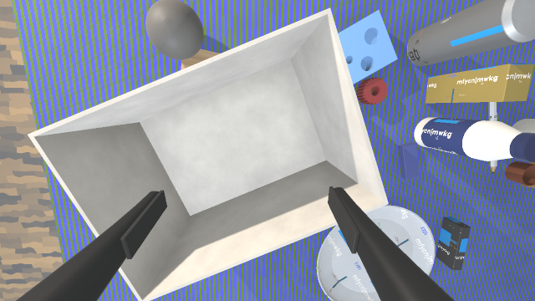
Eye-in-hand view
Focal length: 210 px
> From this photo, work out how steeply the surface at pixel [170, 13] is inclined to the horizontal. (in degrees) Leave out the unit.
16
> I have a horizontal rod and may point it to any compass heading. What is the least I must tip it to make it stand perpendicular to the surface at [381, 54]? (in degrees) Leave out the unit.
90
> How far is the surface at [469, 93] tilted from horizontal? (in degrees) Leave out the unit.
90
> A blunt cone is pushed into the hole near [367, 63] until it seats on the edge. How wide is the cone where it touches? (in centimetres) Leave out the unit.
2.0
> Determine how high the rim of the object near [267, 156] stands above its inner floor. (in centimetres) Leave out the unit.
15.6
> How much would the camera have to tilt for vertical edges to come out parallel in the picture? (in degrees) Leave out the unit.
78
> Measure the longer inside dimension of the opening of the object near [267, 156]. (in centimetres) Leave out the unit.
24.1
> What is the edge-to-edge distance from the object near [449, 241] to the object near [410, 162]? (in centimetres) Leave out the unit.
10.7
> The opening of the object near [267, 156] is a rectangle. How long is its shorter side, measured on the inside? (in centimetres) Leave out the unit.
16.6
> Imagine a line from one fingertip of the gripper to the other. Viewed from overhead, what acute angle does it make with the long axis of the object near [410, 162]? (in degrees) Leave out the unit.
77
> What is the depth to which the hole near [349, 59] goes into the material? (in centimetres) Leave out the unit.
2.0
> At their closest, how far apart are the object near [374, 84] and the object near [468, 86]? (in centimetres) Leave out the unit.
7.7
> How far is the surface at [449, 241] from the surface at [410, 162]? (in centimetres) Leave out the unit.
16.9
